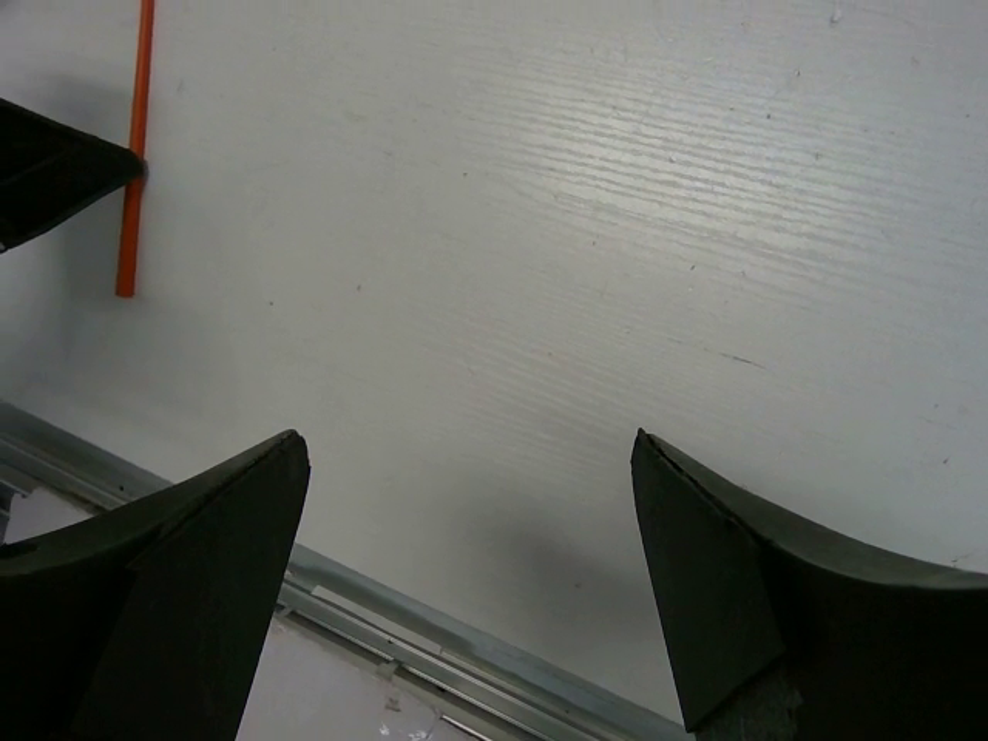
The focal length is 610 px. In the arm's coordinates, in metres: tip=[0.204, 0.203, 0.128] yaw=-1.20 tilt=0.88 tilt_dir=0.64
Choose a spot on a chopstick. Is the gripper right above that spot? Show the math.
Chopstick: at (141, 108)
Spot straight below the gripper: (563, 405)
Gap right in the image ≈ -0.224 m
Gap up in the image ≈ 0.148 m
Image right, in the arm's axes = (cos(yaw), sin(yaw)) = (cos(-1.20), sin(-1.20)) = (0.362, -0.932)
Image up, in the arm's axes = (-sin(yaw), cos(yaw)) = (0.932, 0.362)
Move = gap right × image right + gap up × image up = -0.224 × (0.362, -0.932) + 0.148 × (0.932, 0.362) = (0.057, 0.262) m
Target = tip + move = (0.204, 0.203) + (0.057, 0.262) = (0.261, 0.465) m
Length of the move = √(0.057² + 0.262²) = 0.268 m
Lined up (within 0.02 m)? 0.268 ≥ 0.02, so no
